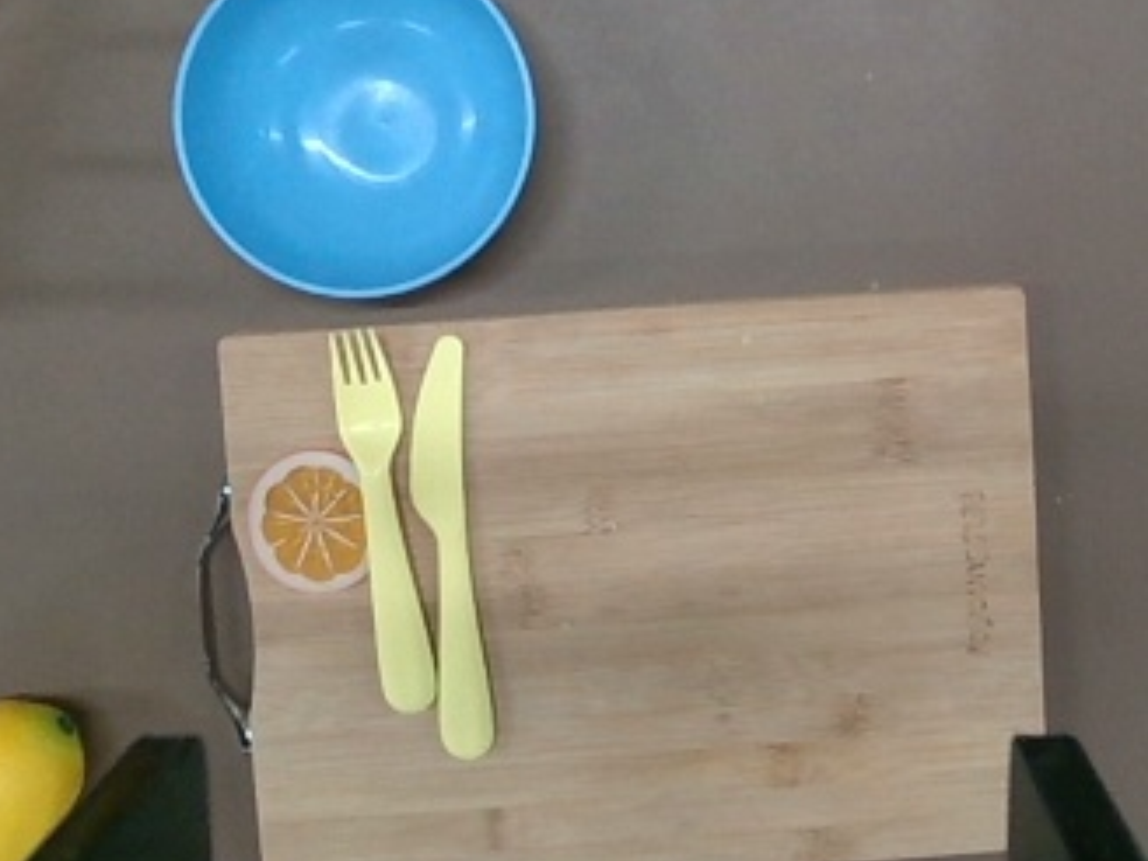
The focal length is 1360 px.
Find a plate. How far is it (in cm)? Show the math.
Position in the image: (355, 113)
Endpoints: (176, 117), (533, 117)
Size in the image = 533 - 176 = 357 px
Actual size ~ 13.6 cm
Depth = focal length * actual size / size in the image = 1360 * 13.6 / 357 = 51.8 cm
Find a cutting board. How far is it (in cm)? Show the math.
Position in the image: (750, 516)
Endpoints: (254, 617), (1033, 568)
Size in the image = sqrt((1033 - 254)**2 + (617 - 568)**2) = 781 px
Actual size ~ 32.2 cm
Depth = focal length * actual size / size in the image = 1360 * 32.2 / 781 = 56.1 cm
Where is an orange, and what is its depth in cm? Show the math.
Position in the image: (309, 519)
Endpoints: (308, 453), (308, 589)
Size in the image = 589 - 453 = 136 px
Actual size ~ 5.6 cm
Depth = focal length * actual size / size in the image = 1360 * 5.6 / 136 = 56.0 cm
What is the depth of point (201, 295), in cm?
56.4
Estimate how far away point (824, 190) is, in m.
0.567
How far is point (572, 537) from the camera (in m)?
0.558
